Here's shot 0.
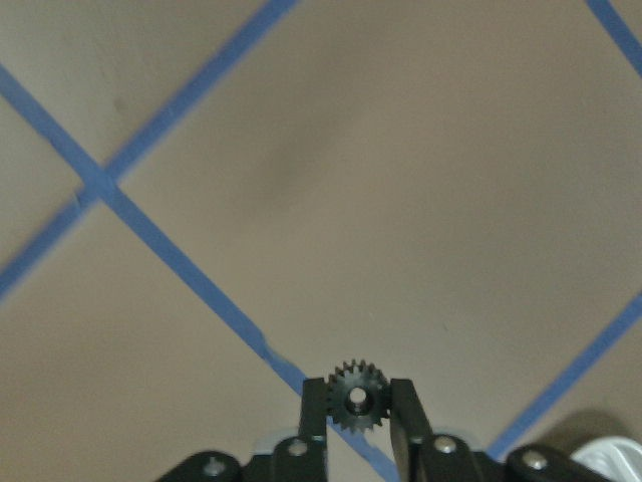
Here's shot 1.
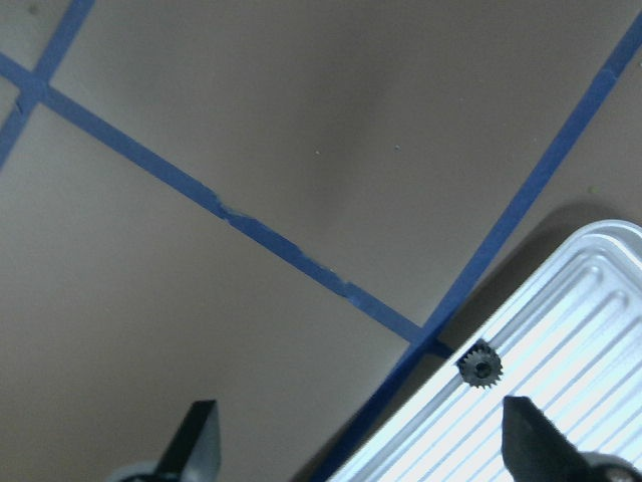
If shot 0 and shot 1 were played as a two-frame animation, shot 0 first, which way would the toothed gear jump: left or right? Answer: right
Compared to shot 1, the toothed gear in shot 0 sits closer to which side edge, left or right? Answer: left
